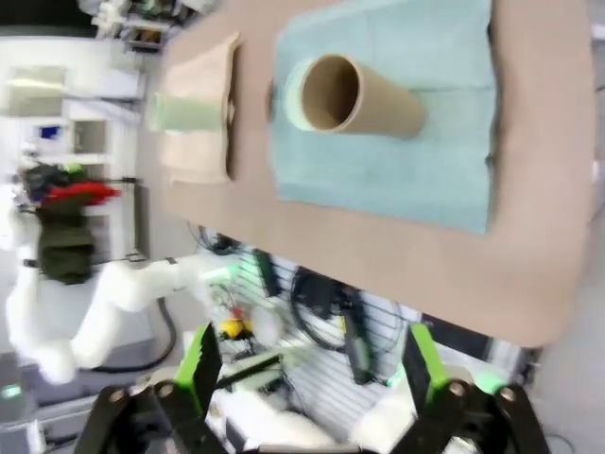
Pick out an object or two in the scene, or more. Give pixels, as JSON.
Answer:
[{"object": "tan-brown cup", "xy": [354, 97]}]

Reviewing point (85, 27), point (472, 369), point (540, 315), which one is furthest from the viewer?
point (85, 27)

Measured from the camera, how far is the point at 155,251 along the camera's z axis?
3632 millimetres

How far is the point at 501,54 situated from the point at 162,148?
1002mm

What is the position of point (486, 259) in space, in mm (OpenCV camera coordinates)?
(226, 31, 392)

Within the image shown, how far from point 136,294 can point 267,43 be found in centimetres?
69.8

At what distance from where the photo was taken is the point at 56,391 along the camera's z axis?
3.064 meters

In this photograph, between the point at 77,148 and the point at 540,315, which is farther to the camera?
the point at 77,148

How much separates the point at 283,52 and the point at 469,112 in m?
0.364

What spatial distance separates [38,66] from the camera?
280.2cm

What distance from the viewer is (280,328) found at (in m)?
0.914

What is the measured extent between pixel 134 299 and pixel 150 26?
2.823 metres

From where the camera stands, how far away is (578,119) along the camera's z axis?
0.928ft

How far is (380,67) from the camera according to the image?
0.451m

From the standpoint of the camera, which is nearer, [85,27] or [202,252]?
[202,252]

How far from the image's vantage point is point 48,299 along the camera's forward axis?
3.288 metres

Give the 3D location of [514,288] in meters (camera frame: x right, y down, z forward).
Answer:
(0.256, 0.065, 0.366)

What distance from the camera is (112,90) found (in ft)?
11.503
